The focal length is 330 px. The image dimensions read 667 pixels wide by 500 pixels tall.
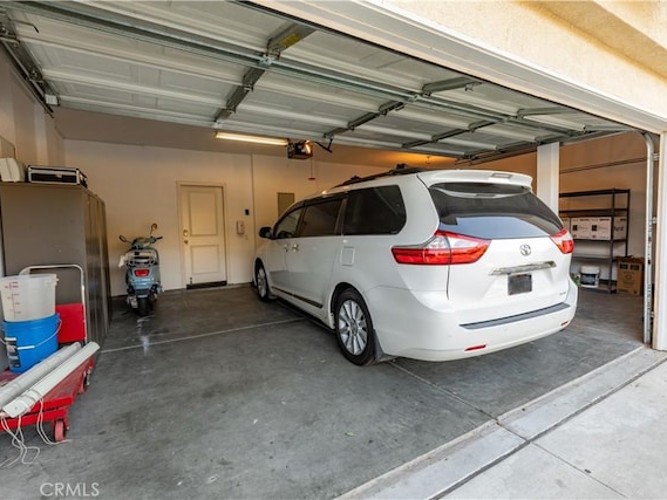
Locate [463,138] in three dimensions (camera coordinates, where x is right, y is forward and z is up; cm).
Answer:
(187, 476, 160)

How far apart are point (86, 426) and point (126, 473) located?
662 mm

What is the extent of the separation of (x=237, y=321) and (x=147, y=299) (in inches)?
60.1

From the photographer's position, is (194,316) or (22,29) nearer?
(22,29)

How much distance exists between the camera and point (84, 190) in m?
3.36

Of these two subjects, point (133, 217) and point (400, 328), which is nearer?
point (400, 328)

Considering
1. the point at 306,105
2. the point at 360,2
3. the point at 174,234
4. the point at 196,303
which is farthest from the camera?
the point at 174,234

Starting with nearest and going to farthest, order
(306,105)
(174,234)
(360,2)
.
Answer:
(360,2)
(306,105)
(174,234)

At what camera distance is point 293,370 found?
2921 mm

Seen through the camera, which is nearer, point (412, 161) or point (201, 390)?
point (201, 390)

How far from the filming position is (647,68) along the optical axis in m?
2.70

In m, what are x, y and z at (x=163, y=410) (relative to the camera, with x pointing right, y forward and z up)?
(-1.17, 2.35, -1.11)

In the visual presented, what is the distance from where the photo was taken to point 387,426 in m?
2.09

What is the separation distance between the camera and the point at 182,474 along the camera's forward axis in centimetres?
173

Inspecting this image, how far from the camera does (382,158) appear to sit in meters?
7.45

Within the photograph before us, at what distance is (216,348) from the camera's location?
139 inches

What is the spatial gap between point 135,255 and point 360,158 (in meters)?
4.84

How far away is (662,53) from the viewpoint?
244 cm

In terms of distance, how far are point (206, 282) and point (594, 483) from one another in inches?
270

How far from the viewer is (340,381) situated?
8.87ft

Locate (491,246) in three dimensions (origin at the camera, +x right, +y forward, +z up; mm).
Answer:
(1038, 2164, 24)

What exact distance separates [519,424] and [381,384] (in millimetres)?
962

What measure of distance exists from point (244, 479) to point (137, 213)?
6.04 m
